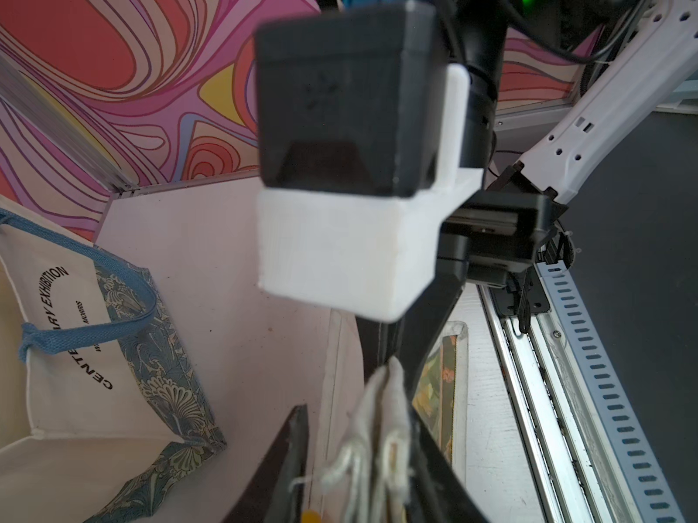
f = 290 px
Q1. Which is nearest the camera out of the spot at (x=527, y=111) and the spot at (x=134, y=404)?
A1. The spot at (x=134, y=404).

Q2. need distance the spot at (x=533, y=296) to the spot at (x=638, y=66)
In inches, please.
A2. Straight line: 10.5 inches.

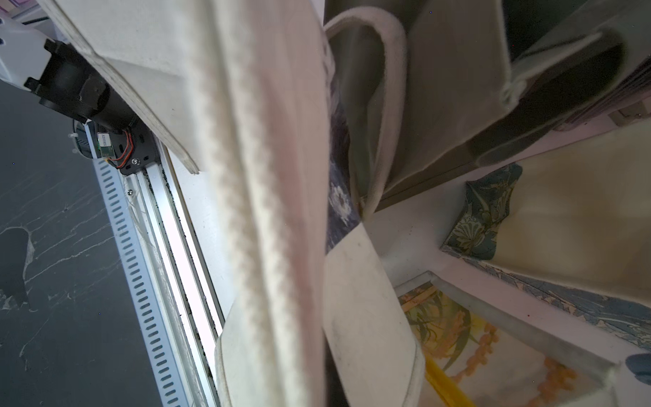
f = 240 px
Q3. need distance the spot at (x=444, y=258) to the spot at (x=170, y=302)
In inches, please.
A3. Straight line: 17.3 inches.

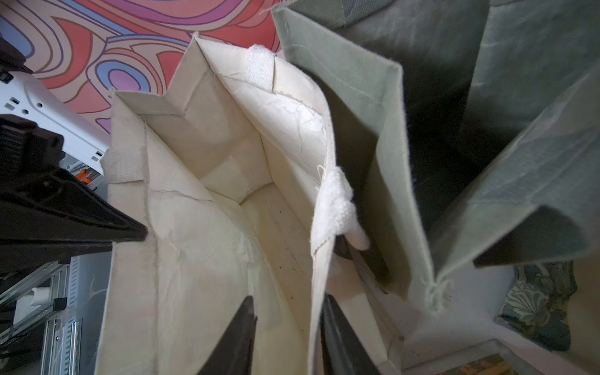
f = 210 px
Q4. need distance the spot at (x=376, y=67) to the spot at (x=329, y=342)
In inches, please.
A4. Straight line: 4.6 inches.

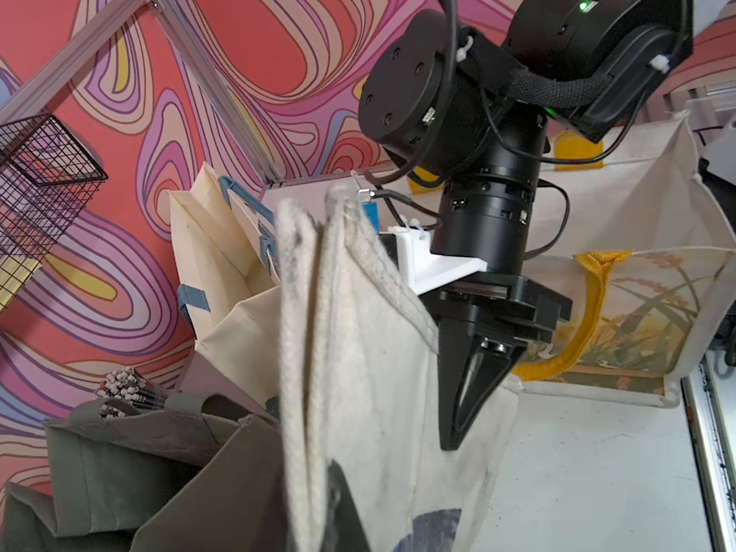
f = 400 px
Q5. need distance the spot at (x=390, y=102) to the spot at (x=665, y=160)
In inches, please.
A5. Straight line: 11.6 inches.

